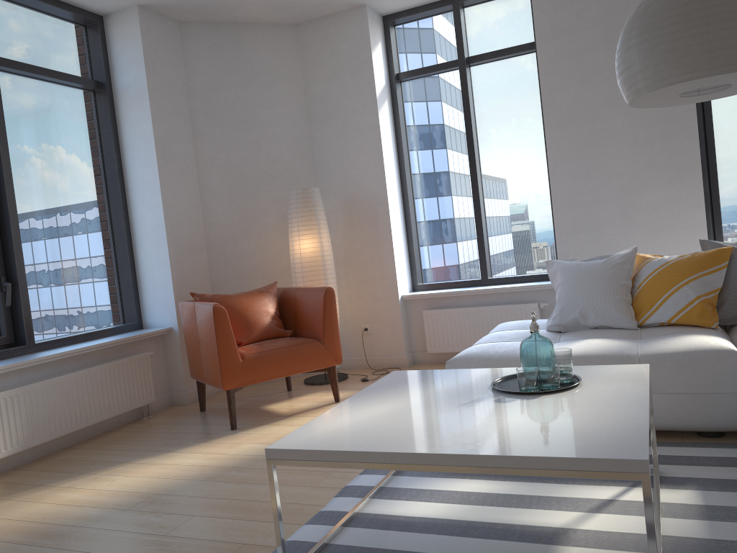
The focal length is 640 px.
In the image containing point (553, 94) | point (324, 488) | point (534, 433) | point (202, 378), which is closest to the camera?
point (534, 433)

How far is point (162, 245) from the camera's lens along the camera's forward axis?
480 cm

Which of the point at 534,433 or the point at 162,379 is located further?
the point at 162,379

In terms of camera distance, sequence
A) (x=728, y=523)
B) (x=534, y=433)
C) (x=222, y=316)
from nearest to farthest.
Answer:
1. (x=534, y=433)
2. (x=728, y=523)
3. (x=222, y=316)

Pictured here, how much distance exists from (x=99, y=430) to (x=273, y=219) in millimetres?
2139

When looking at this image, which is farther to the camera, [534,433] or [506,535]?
[506,535]

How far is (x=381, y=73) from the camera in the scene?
5.39m

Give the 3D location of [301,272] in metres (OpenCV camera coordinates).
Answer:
(-0.53, -0.03, 4.99)

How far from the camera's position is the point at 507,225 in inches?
211

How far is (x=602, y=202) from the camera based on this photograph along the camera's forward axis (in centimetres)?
461

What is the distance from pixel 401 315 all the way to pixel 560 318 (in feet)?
6.16

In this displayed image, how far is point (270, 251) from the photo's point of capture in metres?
5.39

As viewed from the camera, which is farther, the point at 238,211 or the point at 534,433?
the point at 238,211

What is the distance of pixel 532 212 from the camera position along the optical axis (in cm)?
527

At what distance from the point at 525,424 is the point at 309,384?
10.8 feet

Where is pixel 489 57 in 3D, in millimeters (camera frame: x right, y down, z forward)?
(994, -1797, 5233)

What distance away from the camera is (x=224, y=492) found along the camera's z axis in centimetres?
288

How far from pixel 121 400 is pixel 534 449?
11.1ft

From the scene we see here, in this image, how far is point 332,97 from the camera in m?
5.39

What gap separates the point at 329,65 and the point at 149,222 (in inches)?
78.2

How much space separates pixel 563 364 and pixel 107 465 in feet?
8.36

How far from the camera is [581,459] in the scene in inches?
62.5

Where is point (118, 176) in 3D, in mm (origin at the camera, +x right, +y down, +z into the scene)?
(-1900, -757, 4848)
